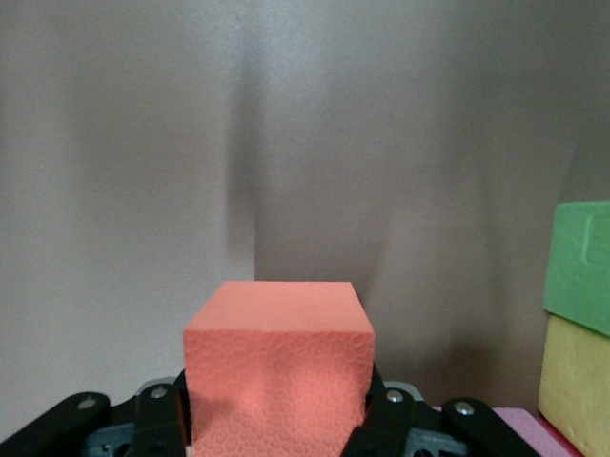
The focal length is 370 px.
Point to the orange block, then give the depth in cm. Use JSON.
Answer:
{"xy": [277, 367], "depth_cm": 11.4}

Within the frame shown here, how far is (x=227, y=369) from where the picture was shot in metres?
0.114

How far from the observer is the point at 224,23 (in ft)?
0.650

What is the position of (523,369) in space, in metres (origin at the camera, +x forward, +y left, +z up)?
(0.212, -0.125, -0.080)

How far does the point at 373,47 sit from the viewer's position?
198mm

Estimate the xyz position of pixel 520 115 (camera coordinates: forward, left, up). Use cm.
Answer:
(20.0, -11.6, 6.4)

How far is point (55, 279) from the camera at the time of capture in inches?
8.37

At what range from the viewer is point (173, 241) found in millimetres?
209

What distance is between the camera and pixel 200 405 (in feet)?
0.379

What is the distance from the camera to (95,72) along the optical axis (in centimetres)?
20.2

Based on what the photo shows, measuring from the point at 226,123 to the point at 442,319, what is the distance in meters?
0.164

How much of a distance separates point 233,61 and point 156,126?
5.5cm

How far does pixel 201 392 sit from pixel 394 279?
0.418 ft

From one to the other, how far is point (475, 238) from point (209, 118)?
6.39 inches

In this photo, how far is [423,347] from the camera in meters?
0.212
